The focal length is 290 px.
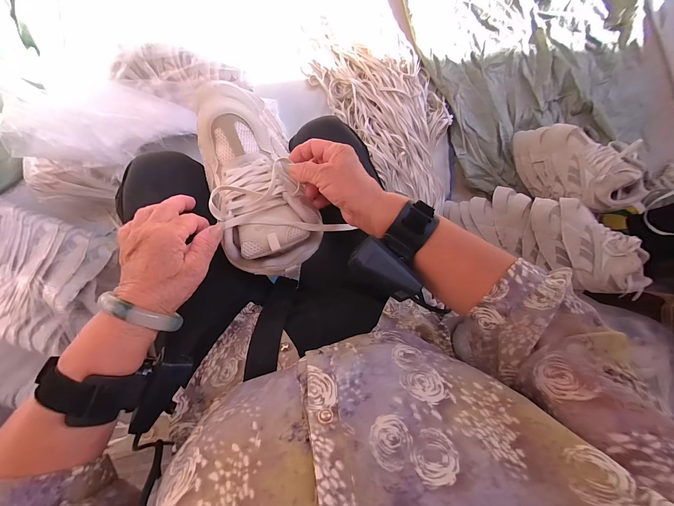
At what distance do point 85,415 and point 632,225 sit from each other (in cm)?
113.2

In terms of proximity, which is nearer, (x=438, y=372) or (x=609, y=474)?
(x=609, y=474)

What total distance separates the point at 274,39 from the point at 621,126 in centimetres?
127.6

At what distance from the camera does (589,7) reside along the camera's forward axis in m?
0.941

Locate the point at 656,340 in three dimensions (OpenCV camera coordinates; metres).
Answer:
(0.751, 0.205, 0.673)

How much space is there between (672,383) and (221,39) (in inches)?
55.29

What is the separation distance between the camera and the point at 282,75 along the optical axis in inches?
31.68

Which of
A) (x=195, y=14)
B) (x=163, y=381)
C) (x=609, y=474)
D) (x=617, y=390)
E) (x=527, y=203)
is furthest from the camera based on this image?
(x=195, y=14)

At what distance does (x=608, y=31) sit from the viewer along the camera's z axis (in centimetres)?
96.3

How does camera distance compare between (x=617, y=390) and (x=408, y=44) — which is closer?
(x=617, y=390)

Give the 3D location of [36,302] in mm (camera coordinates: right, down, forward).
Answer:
(-580, 96, 554)

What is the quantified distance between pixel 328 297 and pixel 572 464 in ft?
0.793

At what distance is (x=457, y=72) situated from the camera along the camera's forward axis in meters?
0.864

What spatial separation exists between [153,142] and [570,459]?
741 millimetres

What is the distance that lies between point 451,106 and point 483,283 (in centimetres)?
79.4

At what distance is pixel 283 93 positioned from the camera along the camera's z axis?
31.36 inches

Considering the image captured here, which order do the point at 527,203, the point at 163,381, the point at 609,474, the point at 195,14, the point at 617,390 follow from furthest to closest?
the point at 195,14
the point at 527,203
the point at 163,381
the point at 617,390
the point at 609,474

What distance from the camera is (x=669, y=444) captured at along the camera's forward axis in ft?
0.542

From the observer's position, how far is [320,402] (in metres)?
0.197

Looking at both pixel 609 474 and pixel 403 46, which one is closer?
pixel 609 474

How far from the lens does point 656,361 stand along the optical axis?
699 mm

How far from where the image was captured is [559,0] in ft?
3.016

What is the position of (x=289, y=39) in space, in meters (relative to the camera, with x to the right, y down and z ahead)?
(-0.134, -0.601, 0.810)
